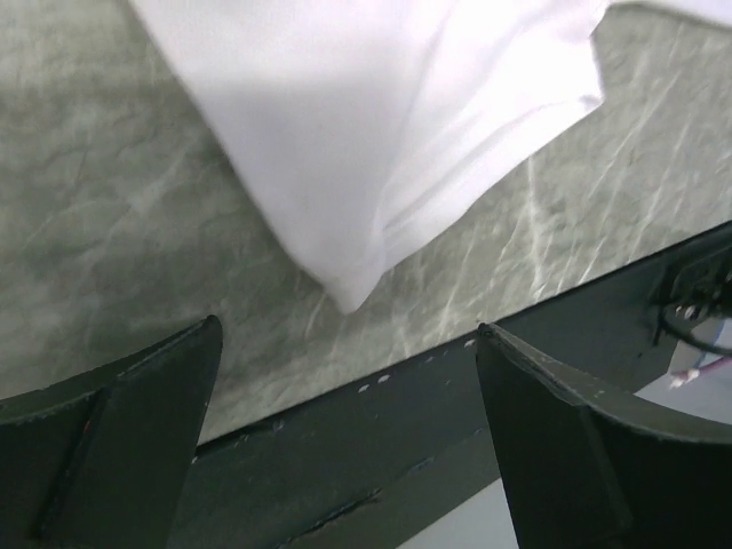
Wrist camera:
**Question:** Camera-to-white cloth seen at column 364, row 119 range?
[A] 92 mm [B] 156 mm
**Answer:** [B] 156 mm

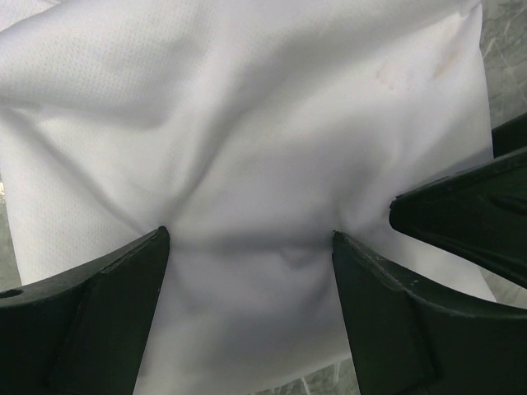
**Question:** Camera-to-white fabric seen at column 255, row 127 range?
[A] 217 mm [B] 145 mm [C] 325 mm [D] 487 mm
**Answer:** [B] 145 mm

